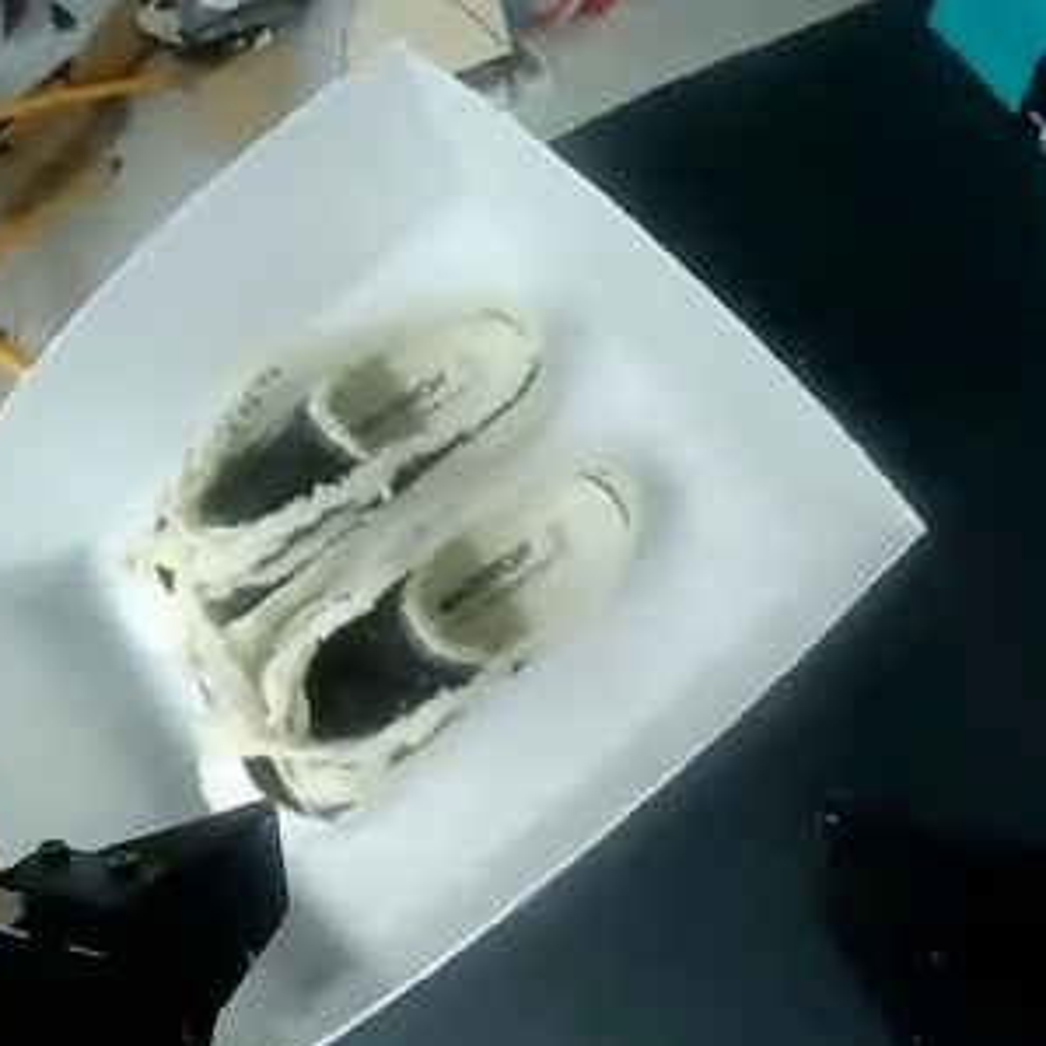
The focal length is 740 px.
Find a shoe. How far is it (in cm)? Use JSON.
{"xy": [372, 669], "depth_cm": 30.6}
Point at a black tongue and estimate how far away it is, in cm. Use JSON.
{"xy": [288, 463], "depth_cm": 31.5}
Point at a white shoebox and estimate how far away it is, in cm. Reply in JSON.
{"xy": [397, 197], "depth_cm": 35.2}
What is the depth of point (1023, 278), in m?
0.363
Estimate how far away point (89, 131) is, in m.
1.291
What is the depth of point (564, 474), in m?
0.348
